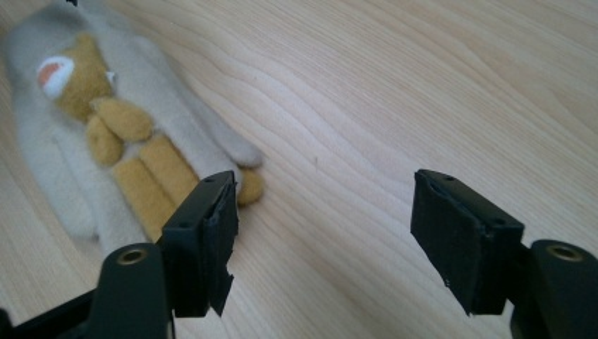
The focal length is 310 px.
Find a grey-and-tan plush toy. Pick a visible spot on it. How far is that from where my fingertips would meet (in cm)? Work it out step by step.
Where the fingertips would meet: pixel (322, 187), depth ≈ 11.2 cm
Grey-and-tan plush toy: pixel (123, 137), depth ≈ 15.6 cm
Ahead = object depth - fingertip depth = 15.6 - 11.2 = 4.4 cm
Right of the fingertips ≈ -9.8 cm
Down from the fingertips ≈ -2.3 cm
Total distance = √(ahead² + right² + down²) = √(4.4² + (-9.8)² + (-2.3)²) = 11.0 cm
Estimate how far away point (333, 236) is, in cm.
16.6
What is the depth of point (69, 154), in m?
0.164
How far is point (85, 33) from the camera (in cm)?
17.5
